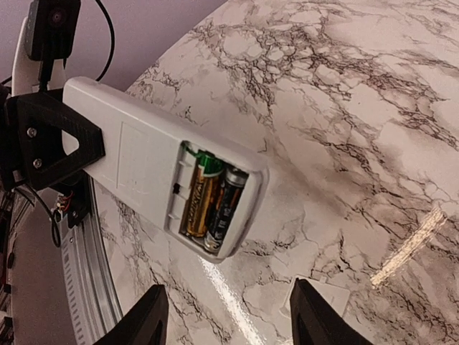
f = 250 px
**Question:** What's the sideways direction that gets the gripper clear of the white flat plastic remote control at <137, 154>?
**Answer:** right

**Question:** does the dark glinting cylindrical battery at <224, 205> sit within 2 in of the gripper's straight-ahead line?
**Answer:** yes

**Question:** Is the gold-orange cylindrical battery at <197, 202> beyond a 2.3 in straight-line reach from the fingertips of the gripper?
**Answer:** no

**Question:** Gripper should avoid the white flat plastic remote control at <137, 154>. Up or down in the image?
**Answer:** down

